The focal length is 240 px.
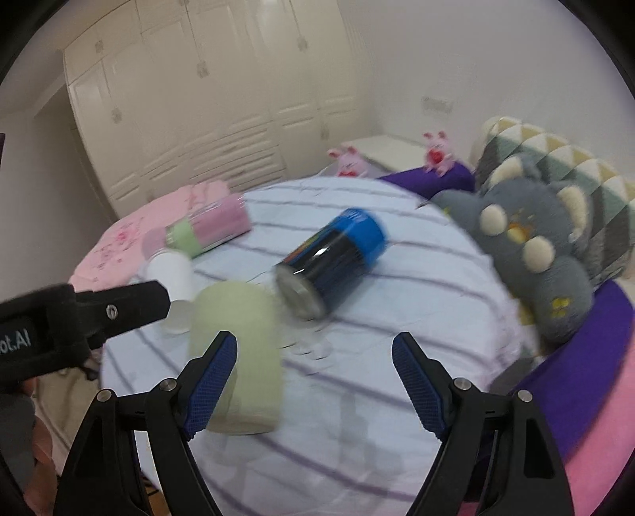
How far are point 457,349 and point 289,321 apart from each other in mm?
155

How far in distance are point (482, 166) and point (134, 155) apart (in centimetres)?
226.6

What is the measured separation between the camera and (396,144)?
1.382 meters

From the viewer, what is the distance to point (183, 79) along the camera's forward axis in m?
1.207

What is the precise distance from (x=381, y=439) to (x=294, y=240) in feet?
0.871

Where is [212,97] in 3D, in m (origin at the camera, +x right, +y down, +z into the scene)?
(-0.757, -1.317, 1.381)

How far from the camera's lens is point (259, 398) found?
13.4 cm

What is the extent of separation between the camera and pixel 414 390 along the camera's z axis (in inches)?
3.34

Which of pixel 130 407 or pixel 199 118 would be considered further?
pixel 199 118

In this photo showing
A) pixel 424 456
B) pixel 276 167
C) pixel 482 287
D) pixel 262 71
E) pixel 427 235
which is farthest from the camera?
pixel 276 167

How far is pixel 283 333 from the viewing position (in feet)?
0.736

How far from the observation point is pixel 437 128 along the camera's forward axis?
1.080 metres

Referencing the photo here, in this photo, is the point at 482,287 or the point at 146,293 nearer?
the point at 146,293

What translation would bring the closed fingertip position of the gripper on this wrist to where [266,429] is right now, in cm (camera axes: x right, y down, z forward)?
(-3.4, 7.3, 1.4)

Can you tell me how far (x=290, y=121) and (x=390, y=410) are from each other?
2.034 metres

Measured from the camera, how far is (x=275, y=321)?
0.609ft

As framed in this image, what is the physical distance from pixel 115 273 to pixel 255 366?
93.4 centimetres

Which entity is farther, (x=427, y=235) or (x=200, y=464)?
(x=427, y=235)

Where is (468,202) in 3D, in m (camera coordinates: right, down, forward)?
(0.485, -0.218, 0.630)

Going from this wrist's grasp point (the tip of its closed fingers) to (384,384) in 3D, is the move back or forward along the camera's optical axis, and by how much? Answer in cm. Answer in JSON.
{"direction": "forward", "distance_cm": 3.6}

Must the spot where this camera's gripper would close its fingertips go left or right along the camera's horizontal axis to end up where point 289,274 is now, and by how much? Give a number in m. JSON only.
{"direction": "left", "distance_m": 0.020}

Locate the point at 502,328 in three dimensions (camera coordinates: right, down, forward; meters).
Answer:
(0.197, 0.059, 0.194)

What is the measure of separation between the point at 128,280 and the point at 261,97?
160.1cm

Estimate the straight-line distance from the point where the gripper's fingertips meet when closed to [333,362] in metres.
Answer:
0.073

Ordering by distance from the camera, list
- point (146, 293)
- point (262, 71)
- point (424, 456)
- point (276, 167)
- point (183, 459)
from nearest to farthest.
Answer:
1. point (183, 459)
2. point (146, 293)
3. point (424, 456)
4. point (262, 71)
5. point (276, 167)

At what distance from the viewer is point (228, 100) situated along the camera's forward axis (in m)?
1.441

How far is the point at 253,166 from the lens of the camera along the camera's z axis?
1831 mm
